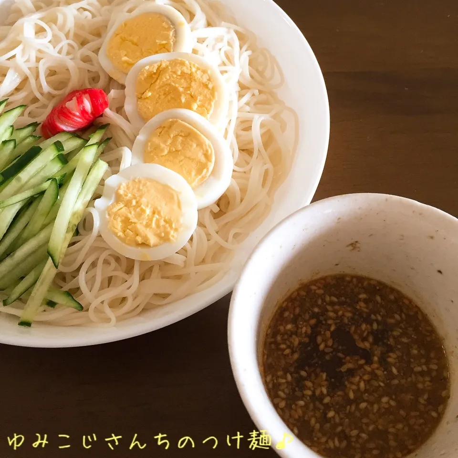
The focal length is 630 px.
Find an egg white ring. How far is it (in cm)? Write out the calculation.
Position in the image: (171, 56)
Endpoints: (126, 85), (227, 91)
Span in the image = √((227 − 126)² + (91 − 85)²) = 101 px
Real span ≈ 4.2 cm
Distance from the camera = focal length × real span / span in the image = 630 × 4.2 / 101 = 26.2 cm
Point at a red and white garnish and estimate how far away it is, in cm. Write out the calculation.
Position in the image: (75, 112)
Endpoints: (41, 131), (106, 94)
Span in the image = √((106 − 41)² + (131 − 94)²) = 75 px
Real span ≈ 3.1 cm
Distance from the camera = focal length × real span / span in the image = 630 × 3.1 / 75 = 26.0 cm
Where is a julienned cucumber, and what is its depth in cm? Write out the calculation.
Position in the image: (73, 223)
Endpoints: (23, 325), (101, 161)
Span in the image = √((101 − 23)² + (325 − 161)²) = 182 px
Real span ≈ 6.9 cm
Distance from the camera = focal length × real span / span in the image = 630 × 6.9 / 182 = 23.9 cm
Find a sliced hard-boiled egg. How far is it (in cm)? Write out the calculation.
Position in the image: (175, 88)
Endpoints: (125, 87), (226, 89)
Span in the image = √((226 − 125)² + (89 − 87)²) = 101 px
Real span ≈ 4.2 cm
Distance from the camera = focal length × real span / span in the image = 630 × 4.2 / 101 = 26.2 cm
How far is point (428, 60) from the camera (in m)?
0.293
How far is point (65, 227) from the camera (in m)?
0.236
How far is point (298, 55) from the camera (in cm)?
26.6
